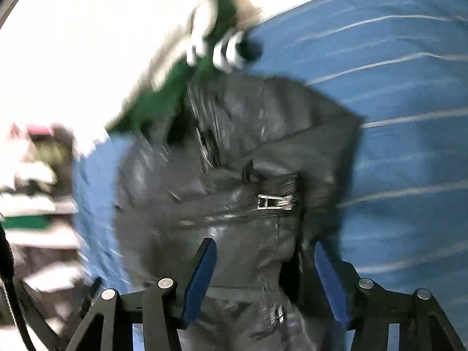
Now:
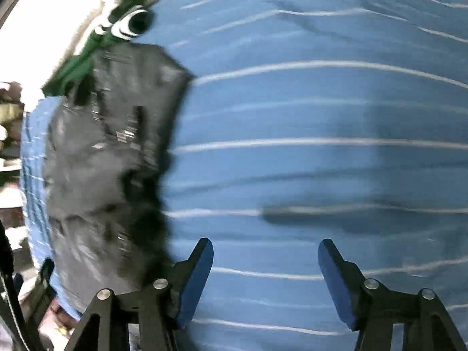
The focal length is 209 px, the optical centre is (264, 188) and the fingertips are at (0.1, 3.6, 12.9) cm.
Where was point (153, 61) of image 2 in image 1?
[299, 97]
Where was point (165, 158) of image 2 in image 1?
[339, 212]
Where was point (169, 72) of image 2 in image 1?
[330, 112]
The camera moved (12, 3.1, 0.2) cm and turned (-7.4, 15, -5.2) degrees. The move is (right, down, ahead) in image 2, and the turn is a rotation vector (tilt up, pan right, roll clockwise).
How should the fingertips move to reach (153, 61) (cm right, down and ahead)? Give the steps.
Match in image 1: (299, 97)
Lens distortion: too large to triangulate
Depth by eye ≈ 17.2 cm
Right of the camera ≈ -12.2 cm
Down from the camera ≈ -13.9 cm
Offset = (right, down, depth) - fingertips = (-12.2, -13.9, 17.2) - (0.1, 3.6, 12.9) = (-12.3, -17.5, 4.3) cm
Between the fingers? no
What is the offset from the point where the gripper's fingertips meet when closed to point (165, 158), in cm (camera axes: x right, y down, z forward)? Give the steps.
Match in image 1: (339, 212)
Lens distortion: too large to triangulate
Depth by eye ≈ 19.4 cm
Right of the camera ≈ -10.1 cm
Down from the camera ≈ -3.0 cm
Offset = (right, down, depth) - fingertips = (-10.1, -3.0, 19.4) - (0.1, 3.6, 12.9) = (-10.2, -6.6, 6.5) cm
Between the fingers? no
